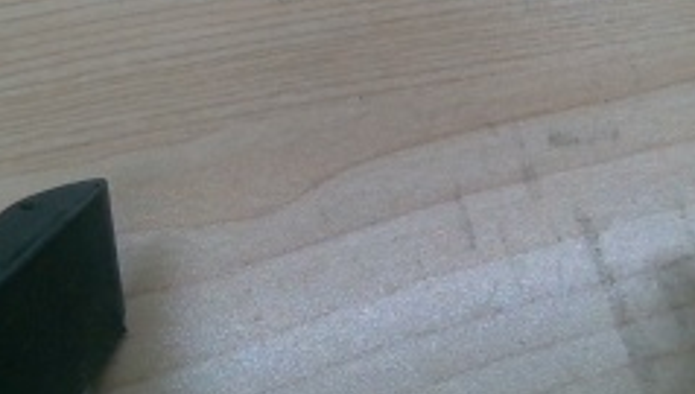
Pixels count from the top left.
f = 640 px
(1) How far is the surface at (240,109) from where the picture was taken?
Solution: Approximately 113mm
(2) How far back from the lens is the surface at (614,375)?
Solution: Approximately 93mm
(3) Quick one: depth of the surface at (468,115)?
Solution: Approximately 111mm
(4) I'd like the distance from the camera to the surface at (690,89).
Solution: Approximately 112mm
